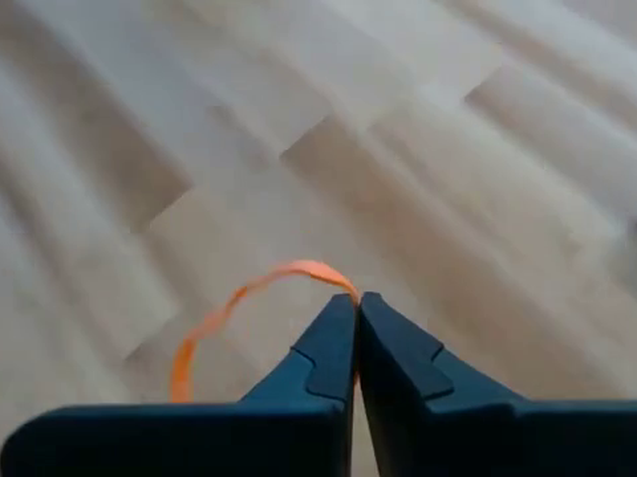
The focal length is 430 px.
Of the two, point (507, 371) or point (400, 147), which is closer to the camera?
point (507, 371)

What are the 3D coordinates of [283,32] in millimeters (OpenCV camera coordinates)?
(-21, -124, 258)

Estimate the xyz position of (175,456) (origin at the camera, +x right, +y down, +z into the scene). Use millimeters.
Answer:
(-12, 18, 35)

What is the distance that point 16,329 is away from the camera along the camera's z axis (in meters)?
0.214

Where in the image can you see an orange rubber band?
(182,371)

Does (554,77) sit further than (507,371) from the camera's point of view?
Yes

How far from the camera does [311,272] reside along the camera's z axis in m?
0.206

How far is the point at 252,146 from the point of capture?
0.234 m

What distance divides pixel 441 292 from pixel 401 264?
22 mm

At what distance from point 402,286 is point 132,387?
134 mm

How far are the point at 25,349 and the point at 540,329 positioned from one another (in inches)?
9.54

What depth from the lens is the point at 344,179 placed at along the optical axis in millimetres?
221

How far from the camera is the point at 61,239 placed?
22.8 cm

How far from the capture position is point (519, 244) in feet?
0.655

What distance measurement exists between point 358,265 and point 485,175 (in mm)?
78

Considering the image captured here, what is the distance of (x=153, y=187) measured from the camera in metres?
0.232

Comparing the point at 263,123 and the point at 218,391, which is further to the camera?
the point at 263,123

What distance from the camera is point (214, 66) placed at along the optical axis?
255 mm
